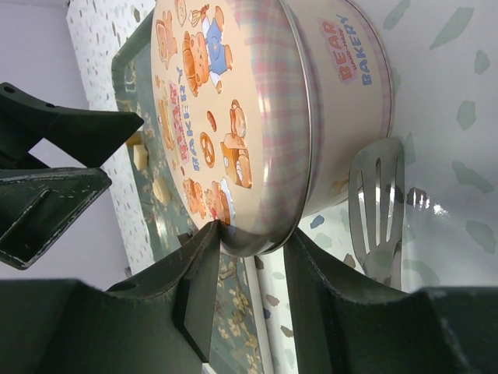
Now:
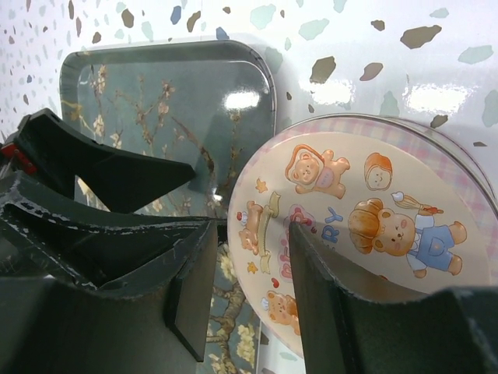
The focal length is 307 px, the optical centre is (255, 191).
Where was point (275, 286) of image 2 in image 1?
[183, 173]
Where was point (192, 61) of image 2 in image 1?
hidden
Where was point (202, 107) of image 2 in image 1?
hidden
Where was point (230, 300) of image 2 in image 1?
hidden
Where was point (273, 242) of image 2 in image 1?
[172, 128]
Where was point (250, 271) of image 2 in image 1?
[174, 169]
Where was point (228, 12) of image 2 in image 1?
out of view
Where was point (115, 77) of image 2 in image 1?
[138, 66]
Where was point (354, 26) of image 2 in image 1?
out of view
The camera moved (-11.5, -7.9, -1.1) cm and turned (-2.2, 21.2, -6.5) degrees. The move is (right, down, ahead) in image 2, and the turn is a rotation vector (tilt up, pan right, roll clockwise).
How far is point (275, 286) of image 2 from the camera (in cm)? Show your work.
Match in image 1: (183, 173)
Lens distortion: small
Corrected for the turn = (183, 173) rotated by (2.2, -21.2, 6.5) degrees = (48, 140)
Shift in x = 48 - 275 = -227 px
Pixels from centre = 48 - 255 = -207 px
Depth = (focal length * move right - pixels from centre * move ahead) / shift = (307 * (-11.5) - (-207) * (-1.1)) / (-227) = (-3530.5 - 227.7) / (-227) = -3758.2 / (-227) = 16.6 cm
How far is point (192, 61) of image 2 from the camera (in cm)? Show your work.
Match in image 1: hidden, so can't triangulate
Depth by eye ≈ 25.6 cm
